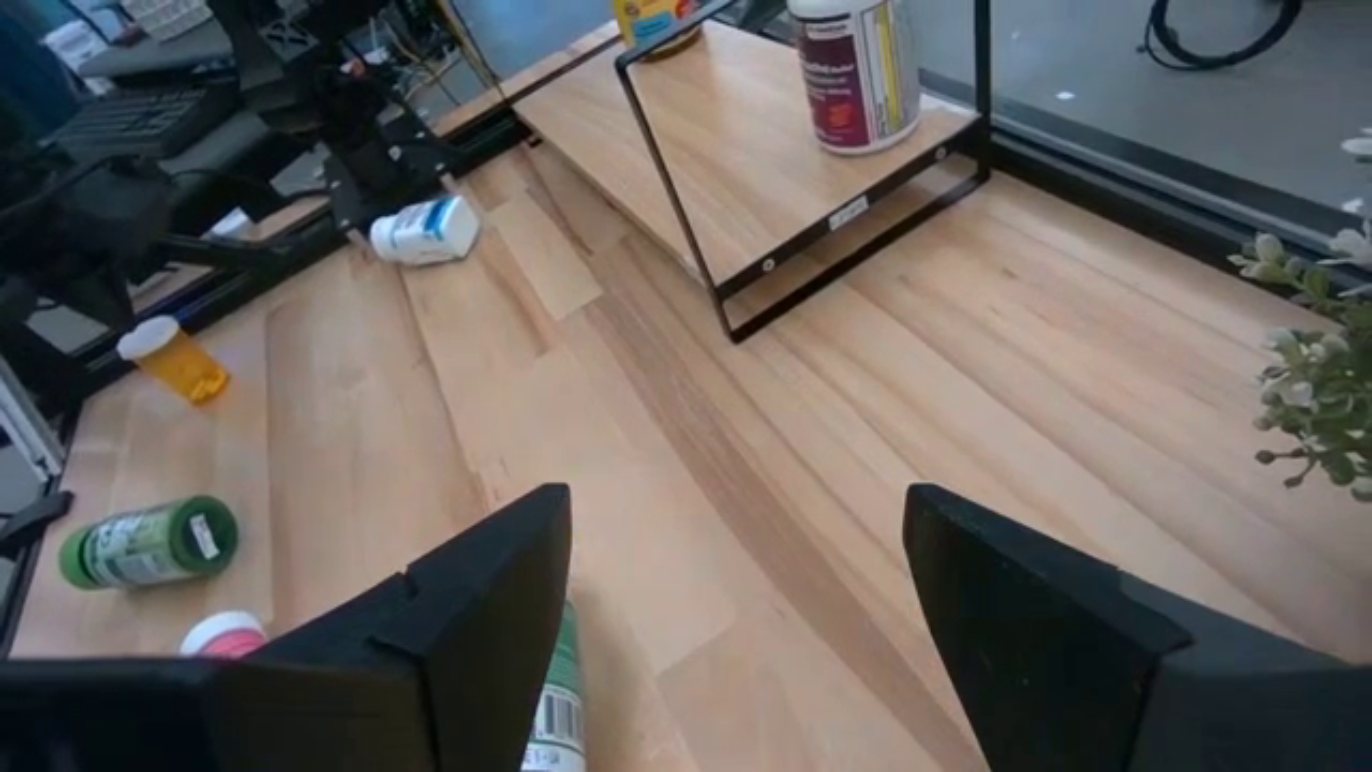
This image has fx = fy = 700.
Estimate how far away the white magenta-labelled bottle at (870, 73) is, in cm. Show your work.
Physical size ≈ 6.4 cm
Edge pixels: (804, 79), (917, 69)
Size in pixels = √((917 - 804)² + (79 - 69)²) = 113 px
Distance from the camera = focal length · physical size / size in pixels = 700 · 6.4 / 113 = 39.6 cm
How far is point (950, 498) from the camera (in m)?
0.10
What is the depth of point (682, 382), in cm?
41.9
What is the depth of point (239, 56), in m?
0.58
